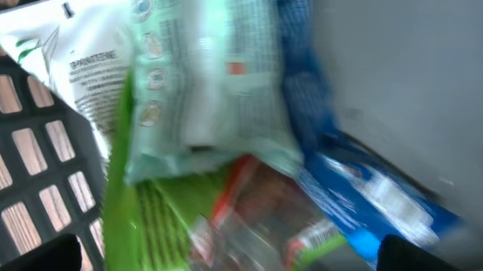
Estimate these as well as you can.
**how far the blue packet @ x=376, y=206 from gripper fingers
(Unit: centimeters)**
11 cm

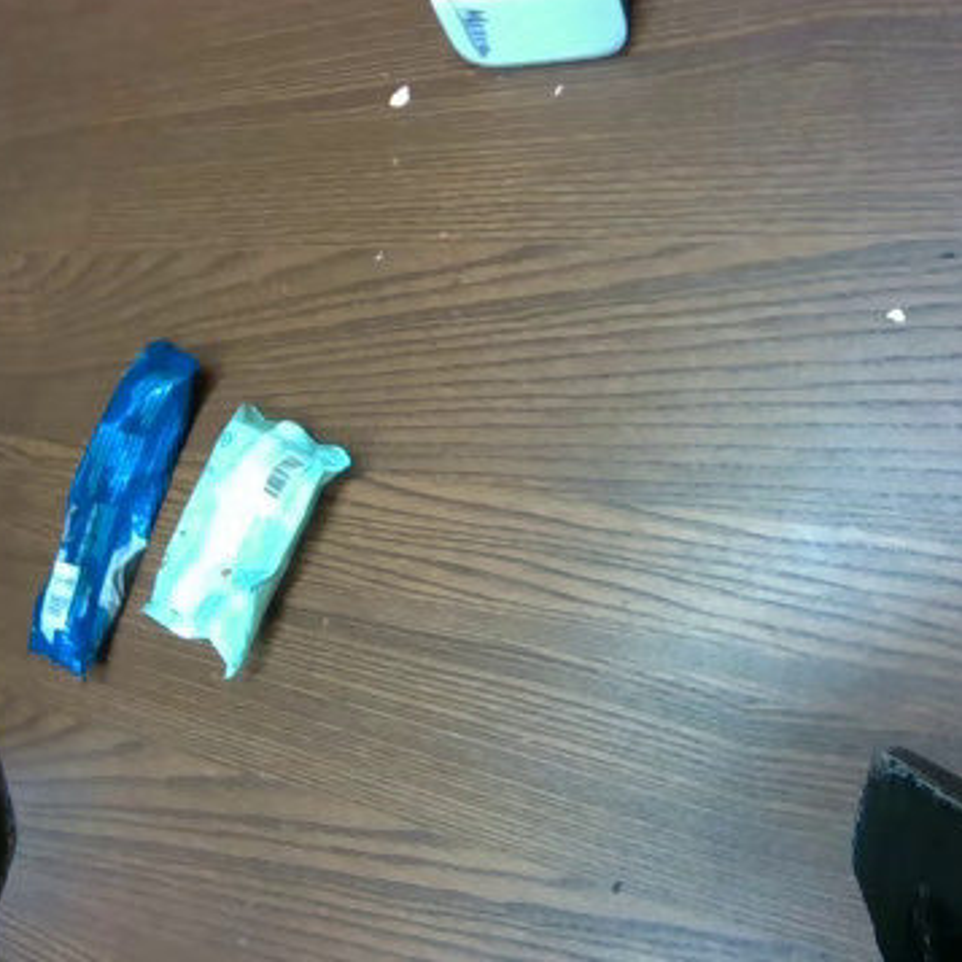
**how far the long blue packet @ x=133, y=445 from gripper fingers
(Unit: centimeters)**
43 cm

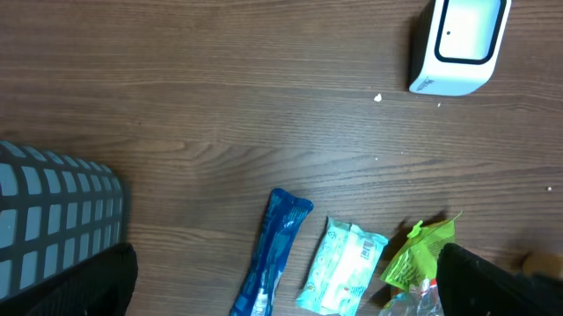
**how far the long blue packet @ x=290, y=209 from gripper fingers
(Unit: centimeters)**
28 cm

